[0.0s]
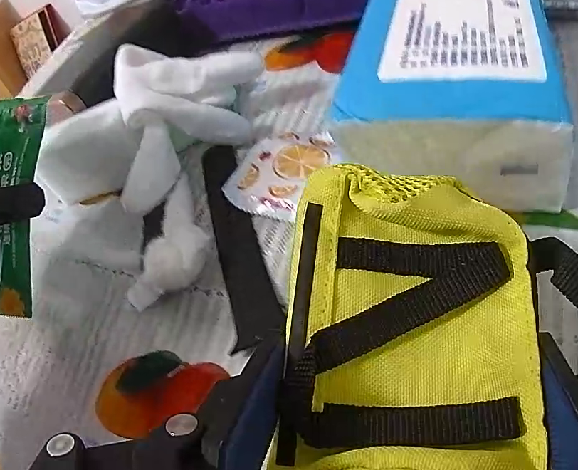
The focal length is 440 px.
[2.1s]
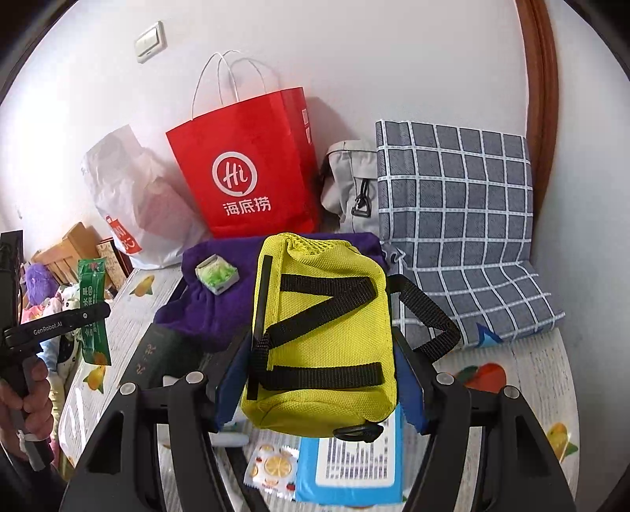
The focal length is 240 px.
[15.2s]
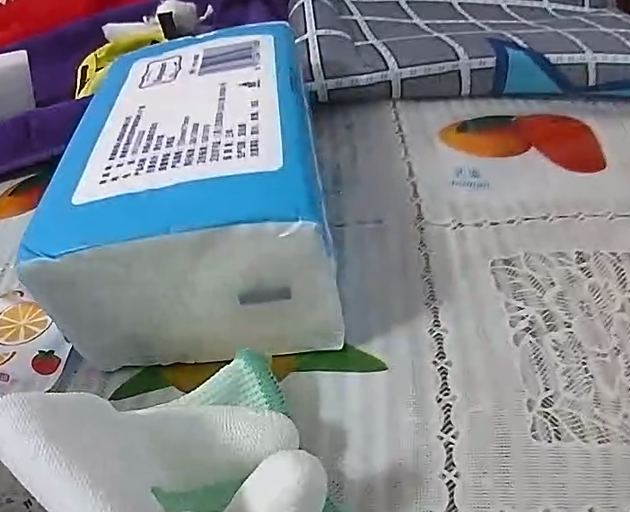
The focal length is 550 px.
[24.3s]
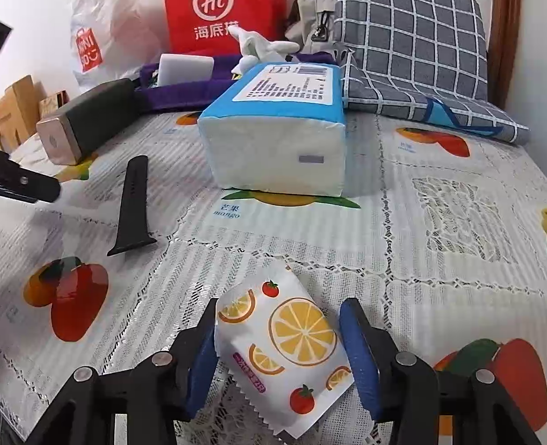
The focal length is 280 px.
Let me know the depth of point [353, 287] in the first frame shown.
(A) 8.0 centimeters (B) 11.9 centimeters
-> (B) 11.9 centimeters
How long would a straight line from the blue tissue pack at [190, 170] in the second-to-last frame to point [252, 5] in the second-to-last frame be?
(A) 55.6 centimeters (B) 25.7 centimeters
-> (B) 25.7 centimeters
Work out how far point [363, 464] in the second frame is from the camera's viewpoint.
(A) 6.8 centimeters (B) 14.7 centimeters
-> (B) 14.7 centimeters
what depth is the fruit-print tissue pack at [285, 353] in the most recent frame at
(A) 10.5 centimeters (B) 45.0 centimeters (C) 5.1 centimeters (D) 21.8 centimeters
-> (A) 10.5 centimeters
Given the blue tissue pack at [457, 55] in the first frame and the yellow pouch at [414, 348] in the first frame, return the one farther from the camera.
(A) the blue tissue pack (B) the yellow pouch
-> (A) the blue tissue pack
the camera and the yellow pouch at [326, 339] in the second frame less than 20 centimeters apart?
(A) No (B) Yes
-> (B) Yes
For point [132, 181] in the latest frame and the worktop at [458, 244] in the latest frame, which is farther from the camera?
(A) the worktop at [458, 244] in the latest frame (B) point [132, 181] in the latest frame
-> (B) point [132, 181] in the latest frame
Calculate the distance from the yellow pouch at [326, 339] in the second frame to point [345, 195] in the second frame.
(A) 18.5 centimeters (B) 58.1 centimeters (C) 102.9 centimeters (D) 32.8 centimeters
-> (D) 32.8 centimeters
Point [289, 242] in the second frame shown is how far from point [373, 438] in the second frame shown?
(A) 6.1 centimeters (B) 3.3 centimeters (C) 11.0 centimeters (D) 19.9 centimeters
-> (C) 11.0 centimeters
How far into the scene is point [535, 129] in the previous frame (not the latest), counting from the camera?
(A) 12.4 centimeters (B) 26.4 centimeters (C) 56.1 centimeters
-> (B) 26.4 centimeters
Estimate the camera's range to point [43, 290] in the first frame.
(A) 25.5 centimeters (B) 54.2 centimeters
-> (A) 25.5 centimeters
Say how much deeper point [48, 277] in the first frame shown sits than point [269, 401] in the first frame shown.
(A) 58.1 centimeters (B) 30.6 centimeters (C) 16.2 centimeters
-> (C) 16.2 centimeters
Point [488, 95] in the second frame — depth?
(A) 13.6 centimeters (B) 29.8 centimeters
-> (B) 29.8 centimeters
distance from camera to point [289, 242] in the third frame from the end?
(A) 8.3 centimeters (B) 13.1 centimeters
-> (B) 13.1 centimeters
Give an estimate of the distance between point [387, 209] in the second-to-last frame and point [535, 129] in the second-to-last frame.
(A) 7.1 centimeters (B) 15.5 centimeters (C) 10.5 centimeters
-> (C) 10.5 centimeters
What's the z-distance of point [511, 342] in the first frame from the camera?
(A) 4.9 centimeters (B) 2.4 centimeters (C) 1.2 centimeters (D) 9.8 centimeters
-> (D) 9.8 centimeters
